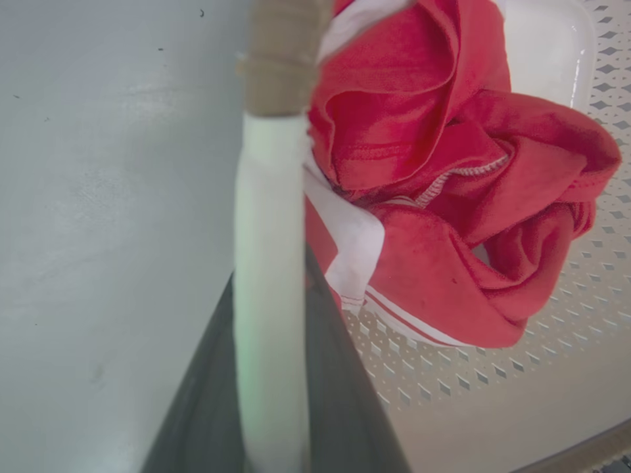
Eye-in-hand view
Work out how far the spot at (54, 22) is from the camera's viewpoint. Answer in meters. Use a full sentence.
In camera coordinates, the spot at (54, 22) has a depth of 0.163 m.

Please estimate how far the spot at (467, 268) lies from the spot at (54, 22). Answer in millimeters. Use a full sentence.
The distance of the spot at (467, 268) from the spot at (54, 22) is about 271 mm.

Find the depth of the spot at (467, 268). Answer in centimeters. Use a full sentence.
In this image, the depth of the spot at (467, 268) is roughly 18.0 cm.

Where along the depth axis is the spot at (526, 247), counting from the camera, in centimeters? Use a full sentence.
The spot at (526, 247) has a depth from the camera of 18.3 cm.

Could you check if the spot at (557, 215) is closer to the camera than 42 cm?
Yes.

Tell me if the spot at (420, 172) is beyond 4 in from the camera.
Yes.

